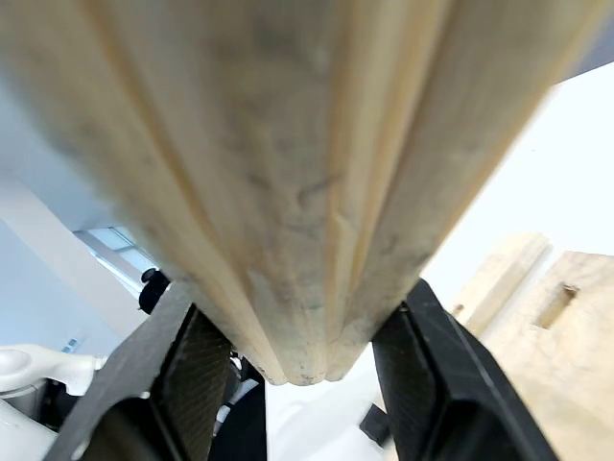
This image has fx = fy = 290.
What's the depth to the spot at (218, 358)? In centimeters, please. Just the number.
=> 7.3
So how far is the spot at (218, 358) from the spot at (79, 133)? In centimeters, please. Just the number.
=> 5.6
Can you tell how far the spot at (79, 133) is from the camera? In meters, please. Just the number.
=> 0.038
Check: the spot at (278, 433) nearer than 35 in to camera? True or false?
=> True.
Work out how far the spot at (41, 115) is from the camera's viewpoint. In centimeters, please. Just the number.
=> 3.6
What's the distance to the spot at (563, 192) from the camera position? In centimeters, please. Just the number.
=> 30.2
